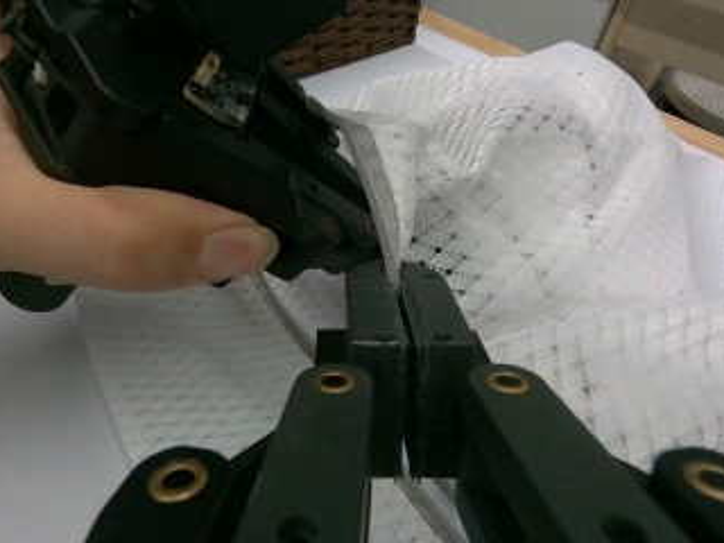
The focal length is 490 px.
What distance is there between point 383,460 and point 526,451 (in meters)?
0.04

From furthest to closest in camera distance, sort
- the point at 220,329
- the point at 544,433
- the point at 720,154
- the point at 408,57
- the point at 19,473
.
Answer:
the point at 408,57
the point at 720,154
the point at 220,329
the point at 19,473
the point at 544,433

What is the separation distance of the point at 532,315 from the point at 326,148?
0.326 feet

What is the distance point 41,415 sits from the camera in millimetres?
163

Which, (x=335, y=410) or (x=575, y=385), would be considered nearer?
(x=335, y=410)

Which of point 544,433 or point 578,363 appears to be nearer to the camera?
point 544,433

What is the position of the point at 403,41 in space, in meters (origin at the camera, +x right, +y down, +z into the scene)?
(0.034, -0.188, 0.403)

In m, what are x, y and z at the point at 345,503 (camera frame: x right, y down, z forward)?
(-0.002, 0.029, 0.062)

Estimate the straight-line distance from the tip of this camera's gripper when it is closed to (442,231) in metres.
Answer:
0.08

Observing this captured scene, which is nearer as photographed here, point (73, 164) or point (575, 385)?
point (73, 164)

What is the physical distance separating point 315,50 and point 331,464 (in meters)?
0.33

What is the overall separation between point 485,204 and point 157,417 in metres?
0.14

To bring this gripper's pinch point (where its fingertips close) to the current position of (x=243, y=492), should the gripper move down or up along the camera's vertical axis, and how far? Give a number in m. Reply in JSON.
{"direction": "down", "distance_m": 0.027}

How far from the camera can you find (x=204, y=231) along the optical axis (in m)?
0.09

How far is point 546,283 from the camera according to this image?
0.628ft

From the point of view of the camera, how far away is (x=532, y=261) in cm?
19.2

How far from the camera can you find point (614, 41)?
50.15 inches

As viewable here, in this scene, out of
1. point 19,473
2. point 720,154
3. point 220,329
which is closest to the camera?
point 19,473

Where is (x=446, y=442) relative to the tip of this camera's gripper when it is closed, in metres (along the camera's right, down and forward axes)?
(0.012, 0.028, -0.014)

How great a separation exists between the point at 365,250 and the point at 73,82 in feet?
0.29

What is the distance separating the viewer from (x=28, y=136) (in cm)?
8.3

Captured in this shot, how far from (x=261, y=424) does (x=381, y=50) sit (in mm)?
323

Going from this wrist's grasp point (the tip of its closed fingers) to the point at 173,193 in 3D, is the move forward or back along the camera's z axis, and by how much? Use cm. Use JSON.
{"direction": "back", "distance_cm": 2.3}

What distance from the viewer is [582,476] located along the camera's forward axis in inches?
2.62

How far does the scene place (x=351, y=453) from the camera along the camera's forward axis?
0.231ft

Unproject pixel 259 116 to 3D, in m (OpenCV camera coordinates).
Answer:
(-0.027, -0.041, 0.129)

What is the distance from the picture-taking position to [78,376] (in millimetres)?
174
